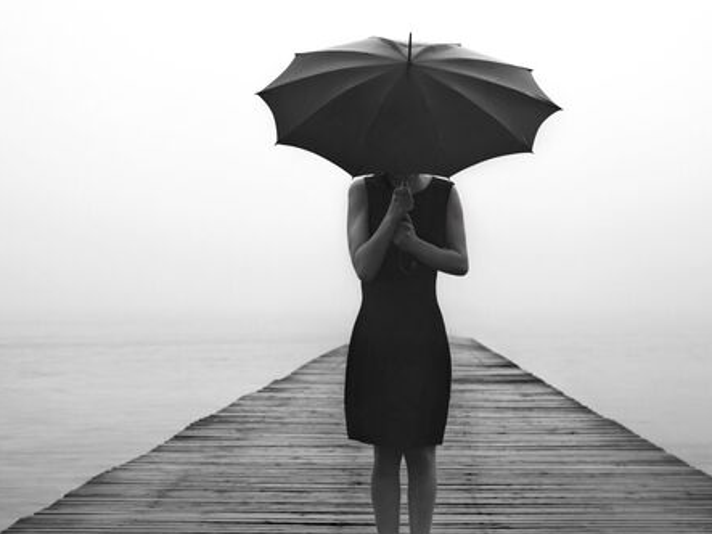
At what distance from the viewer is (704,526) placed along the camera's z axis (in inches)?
217

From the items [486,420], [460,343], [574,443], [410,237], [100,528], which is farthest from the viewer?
[460,343]

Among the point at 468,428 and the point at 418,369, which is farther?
the point at 468,428

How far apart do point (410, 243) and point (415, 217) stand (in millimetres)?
186

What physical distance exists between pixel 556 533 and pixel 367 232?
7.93ft

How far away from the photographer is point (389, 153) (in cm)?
355

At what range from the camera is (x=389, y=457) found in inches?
150

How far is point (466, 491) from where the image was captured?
6.73 m

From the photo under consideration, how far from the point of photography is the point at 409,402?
3.71 meters

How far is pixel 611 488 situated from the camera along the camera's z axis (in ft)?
22.1

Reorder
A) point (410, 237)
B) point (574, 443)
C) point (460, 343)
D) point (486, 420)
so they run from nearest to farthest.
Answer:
point (410, 237) < point (574, 443) < point (486, 420) < point (460, 343)

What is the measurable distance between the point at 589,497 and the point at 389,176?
3.39 m

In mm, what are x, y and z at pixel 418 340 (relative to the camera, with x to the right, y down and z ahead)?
(210, 245, 3722)

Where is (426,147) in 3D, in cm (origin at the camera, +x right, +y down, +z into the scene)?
(23, -38, 355)

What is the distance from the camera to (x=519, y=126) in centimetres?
367

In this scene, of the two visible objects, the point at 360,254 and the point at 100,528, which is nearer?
the point at 360,254

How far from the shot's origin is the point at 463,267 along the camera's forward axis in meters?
3.64

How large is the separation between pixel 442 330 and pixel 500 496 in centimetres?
300

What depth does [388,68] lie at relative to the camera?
355cm

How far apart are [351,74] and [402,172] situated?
0.35m

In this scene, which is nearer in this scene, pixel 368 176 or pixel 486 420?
pixel 368 176

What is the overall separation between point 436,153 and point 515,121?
32 cm

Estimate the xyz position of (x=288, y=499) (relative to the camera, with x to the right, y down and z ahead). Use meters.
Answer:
(-0.39, 1.35, 6.45)
